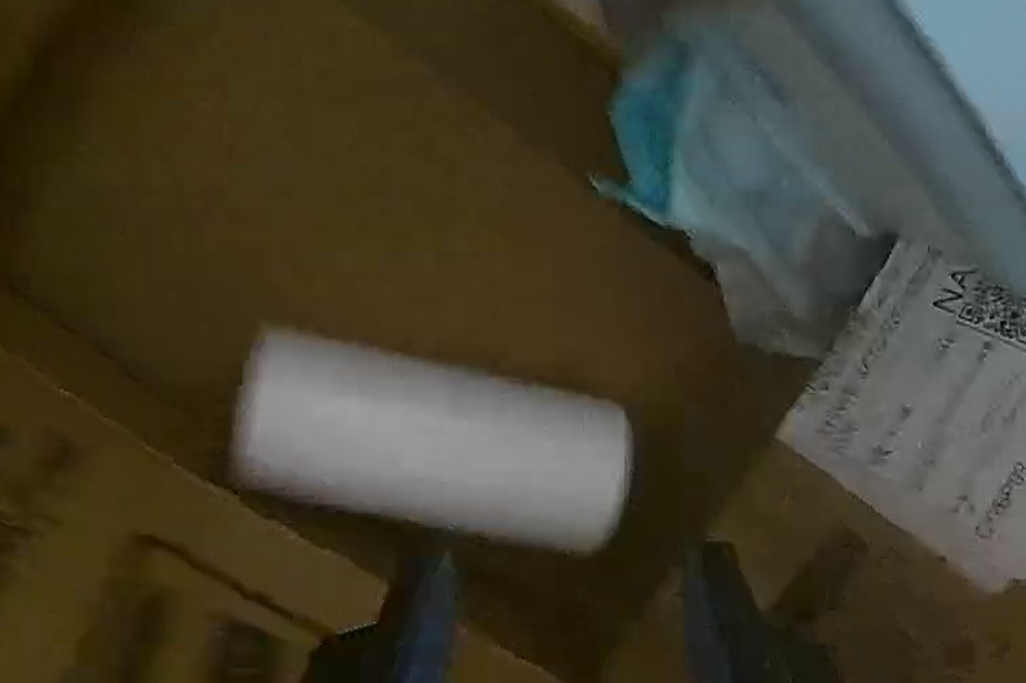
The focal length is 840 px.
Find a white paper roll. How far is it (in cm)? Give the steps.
Location: (436, 438)
Endpoints: (417, 525), (451, 365)
Size in the image = sqrt((451 - 417)^2 + (525 - 365)^2) = 164 px
Real size: about 4.4 cm
Distance from the camera = focal length * real size / size in the image = 840 * 4.4 / 164 = 22.5 cm
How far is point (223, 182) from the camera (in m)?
0.21
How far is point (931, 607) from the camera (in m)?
0.16
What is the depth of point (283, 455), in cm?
20.1
